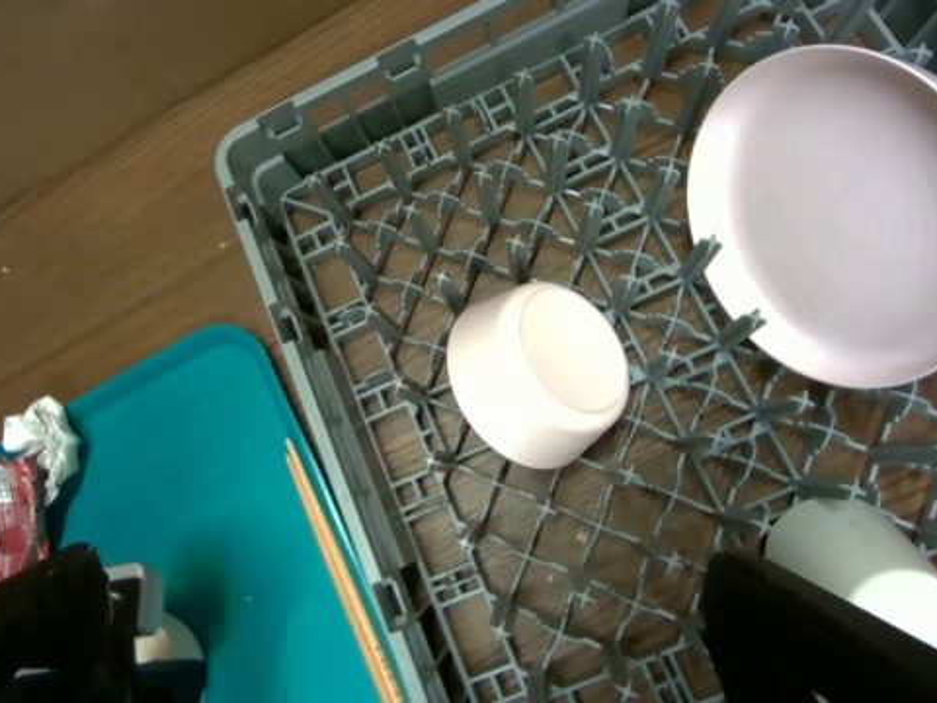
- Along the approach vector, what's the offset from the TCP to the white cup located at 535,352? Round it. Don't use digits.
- twenty-six centimetres
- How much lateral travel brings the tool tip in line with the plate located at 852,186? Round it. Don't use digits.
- right by twenty-three centimetres
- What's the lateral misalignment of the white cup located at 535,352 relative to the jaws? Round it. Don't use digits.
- right by seven centimetres
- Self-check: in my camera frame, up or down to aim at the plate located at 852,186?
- up
